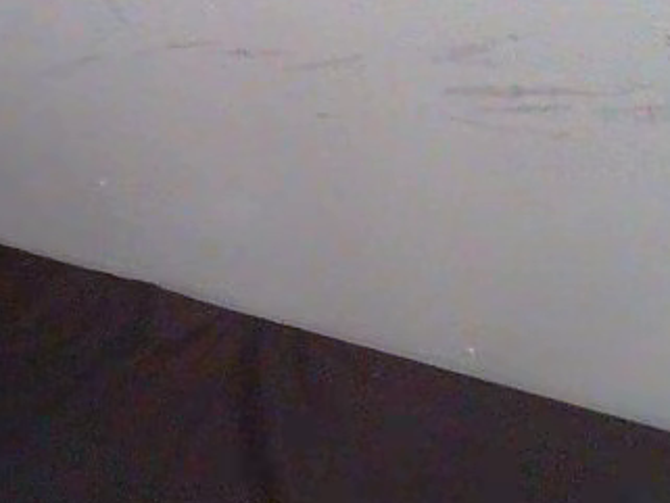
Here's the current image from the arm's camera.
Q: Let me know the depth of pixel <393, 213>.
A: 46.2 centimeters
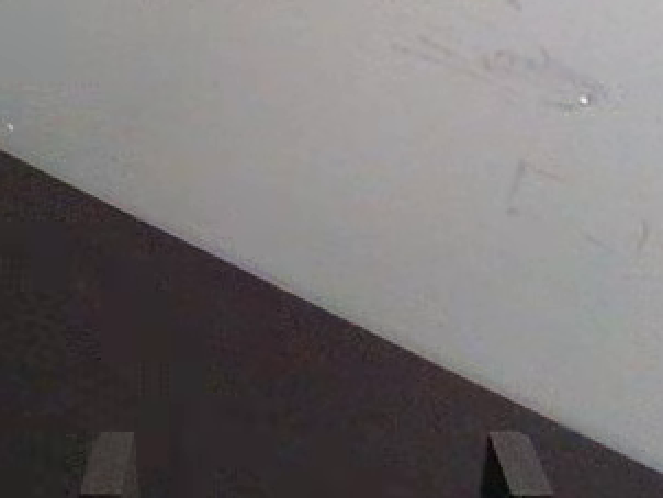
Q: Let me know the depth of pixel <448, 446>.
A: 39.2 centimeters
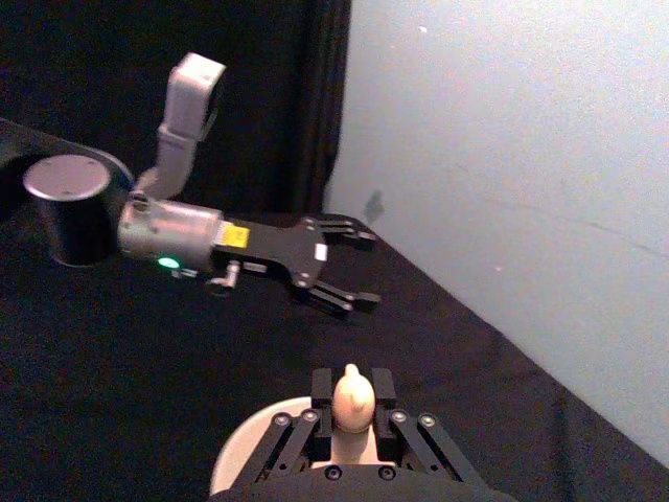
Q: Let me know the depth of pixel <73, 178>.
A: 32.2 centimeters
